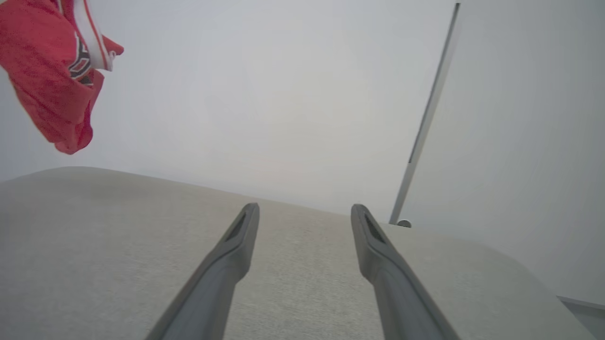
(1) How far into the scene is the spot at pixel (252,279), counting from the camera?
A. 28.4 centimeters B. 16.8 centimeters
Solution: A
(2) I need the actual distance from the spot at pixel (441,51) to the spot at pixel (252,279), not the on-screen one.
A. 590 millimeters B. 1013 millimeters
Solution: A
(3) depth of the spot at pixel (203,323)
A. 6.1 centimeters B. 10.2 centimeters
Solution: A
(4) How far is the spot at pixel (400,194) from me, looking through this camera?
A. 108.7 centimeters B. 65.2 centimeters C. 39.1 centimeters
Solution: B
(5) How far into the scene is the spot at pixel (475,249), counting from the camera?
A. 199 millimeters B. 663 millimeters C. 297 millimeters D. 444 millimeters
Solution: D
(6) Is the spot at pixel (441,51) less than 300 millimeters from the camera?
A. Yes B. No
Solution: B
